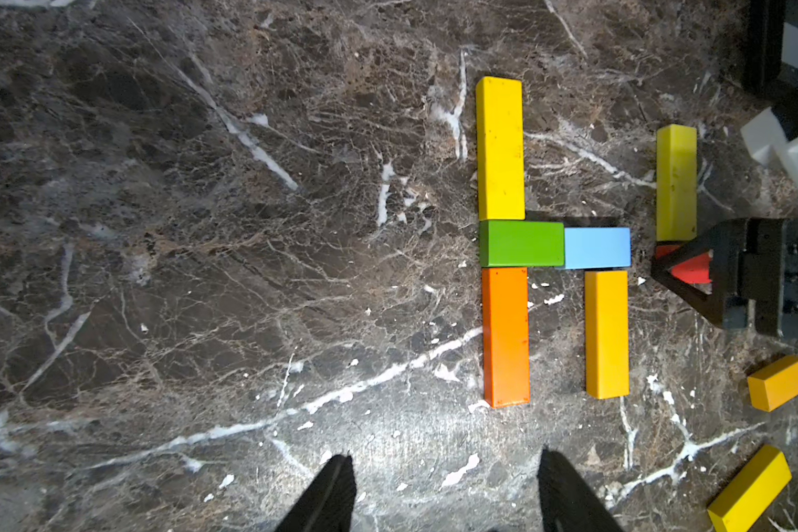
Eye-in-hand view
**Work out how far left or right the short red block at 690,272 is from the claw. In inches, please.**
It's 7.5 inches right.

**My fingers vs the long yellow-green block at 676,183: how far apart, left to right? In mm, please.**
193 millimeters right, more or less.

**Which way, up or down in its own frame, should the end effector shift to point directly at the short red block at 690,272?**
Move down.

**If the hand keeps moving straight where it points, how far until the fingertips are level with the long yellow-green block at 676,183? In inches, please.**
About 8.9 inches, forward only.

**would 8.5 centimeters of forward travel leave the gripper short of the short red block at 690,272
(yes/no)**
yes

